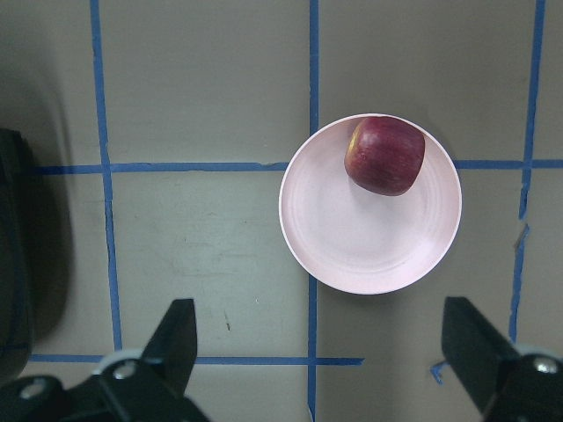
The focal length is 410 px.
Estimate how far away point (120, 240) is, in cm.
48.8
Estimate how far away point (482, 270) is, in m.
0.48
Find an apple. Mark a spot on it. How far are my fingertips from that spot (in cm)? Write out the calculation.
Where the fingertips would meet: at (318, 309), depth: about 15.9 cm
Apple: at (383, 157), depth: about 38.6 cm
Ahead = object depth - fingertip depth = 38.6 - 15.9 = 22.7 cm
Right of the fingertips: about 7.8 cm
Down from the fingertips: about -8.7 cm
Straight-line distance = sqrt(ahead^2 + right^2 + down^2) = sqrt(22.7^2 + 7.8^2 + (-8.7)^2) = 25.5 cm
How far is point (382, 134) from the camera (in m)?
0.39
